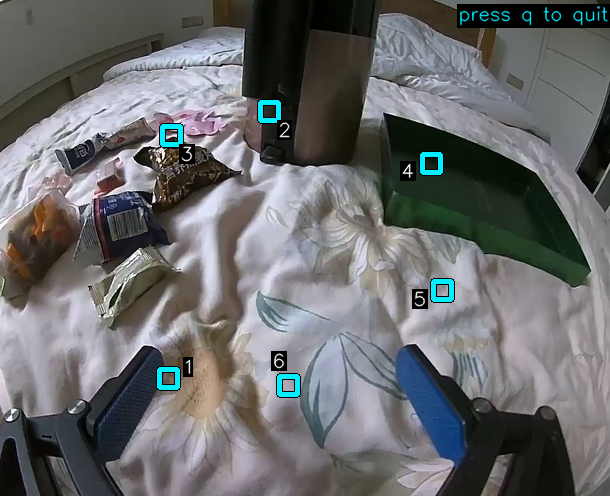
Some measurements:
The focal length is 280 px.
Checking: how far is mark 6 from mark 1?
About 7.0 centimetres
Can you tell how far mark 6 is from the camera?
About 13.8 centimetres
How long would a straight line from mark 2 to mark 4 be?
About 22.6 centimetres
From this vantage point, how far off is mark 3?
About 30.9 centimetres
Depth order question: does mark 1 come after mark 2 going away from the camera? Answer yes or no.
No
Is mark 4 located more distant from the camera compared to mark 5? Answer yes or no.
Yes
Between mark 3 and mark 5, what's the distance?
About 35.0 centimetres
